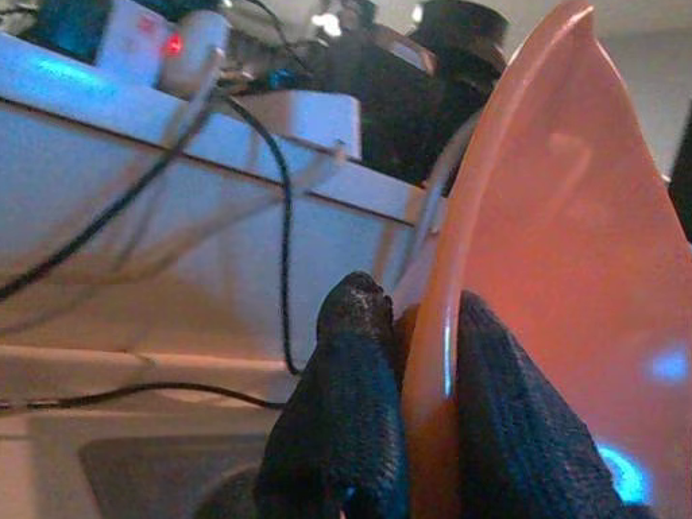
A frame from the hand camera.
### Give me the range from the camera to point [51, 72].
Somewhere near 33.2 cm.

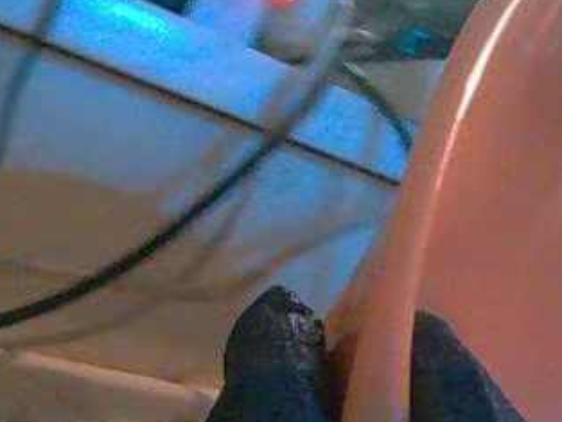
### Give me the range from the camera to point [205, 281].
Somewhere near 42.6 cm.

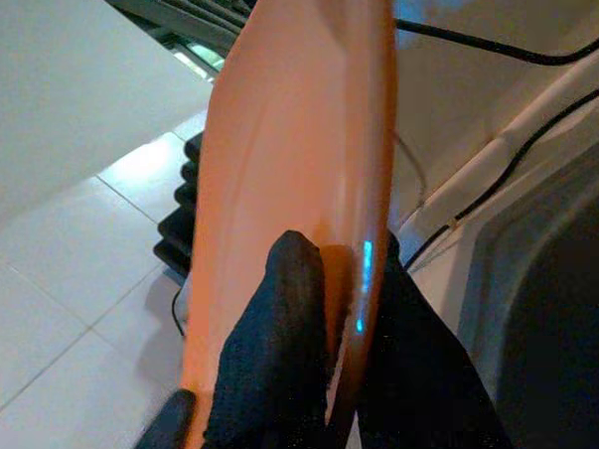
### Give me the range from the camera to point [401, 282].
Somewhere near 7.1 cm.

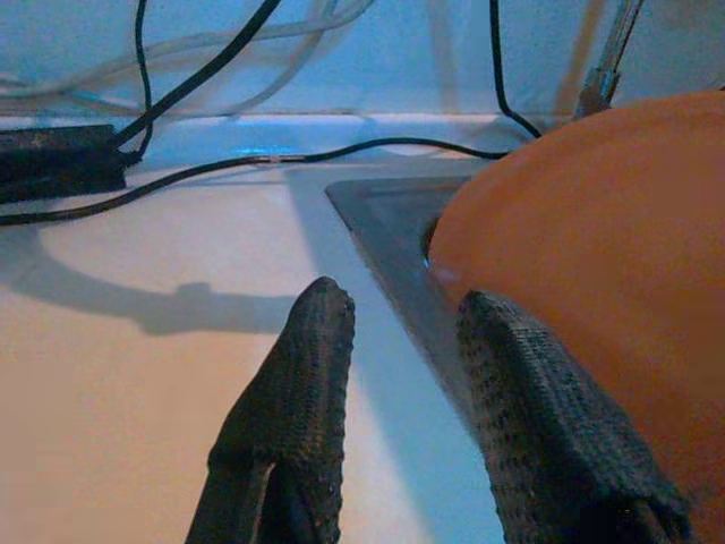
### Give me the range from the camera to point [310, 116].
Somewhere near 38.5 cm.

